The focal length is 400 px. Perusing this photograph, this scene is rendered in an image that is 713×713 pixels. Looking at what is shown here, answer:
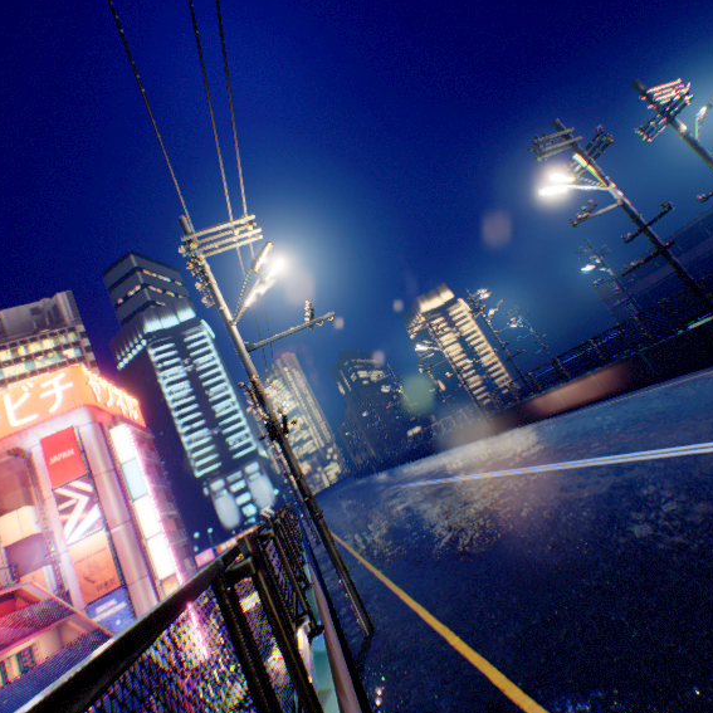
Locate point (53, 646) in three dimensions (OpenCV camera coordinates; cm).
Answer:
(-1929, 1842, 2648)

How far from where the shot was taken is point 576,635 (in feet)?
14.9

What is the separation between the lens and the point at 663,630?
3.98m

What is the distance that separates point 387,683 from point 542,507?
16.8 ft

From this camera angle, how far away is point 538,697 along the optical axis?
4.02 metres

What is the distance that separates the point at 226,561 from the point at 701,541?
5573 mm

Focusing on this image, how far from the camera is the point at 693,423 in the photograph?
29.7ft

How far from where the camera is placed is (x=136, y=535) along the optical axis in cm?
3401

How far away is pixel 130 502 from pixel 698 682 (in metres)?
39.5

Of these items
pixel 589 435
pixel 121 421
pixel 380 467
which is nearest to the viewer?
pixel 589 435

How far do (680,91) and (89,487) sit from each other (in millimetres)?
42777

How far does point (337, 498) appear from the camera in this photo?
5505 centimetres

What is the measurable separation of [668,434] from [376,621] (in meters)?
7.56

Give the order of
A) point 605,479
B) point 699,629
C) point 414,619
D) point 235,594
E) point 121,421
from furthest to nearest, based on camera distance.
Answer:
point 121,421 → point 605,479 → point 414,619 → point 699,629 → point 235,594

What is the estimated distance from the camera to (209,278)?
9324mm

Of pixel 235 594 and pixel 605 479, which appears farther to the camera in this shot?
pixel 605 479

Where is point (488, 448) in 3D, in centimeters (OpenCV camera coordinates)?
(750, 517, 2316)

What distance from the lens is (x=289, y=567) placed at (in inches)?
182

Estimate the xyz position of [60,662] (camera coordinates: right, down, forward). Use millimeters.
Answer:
(-16043, 16528, 22623)

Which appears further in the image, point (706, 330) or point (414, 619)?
point (706, 330)

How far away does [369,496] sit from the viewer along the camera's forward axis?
34.0m

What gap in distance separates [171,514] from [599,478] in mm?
46604

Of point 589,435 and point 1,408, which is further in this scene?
point 1,408
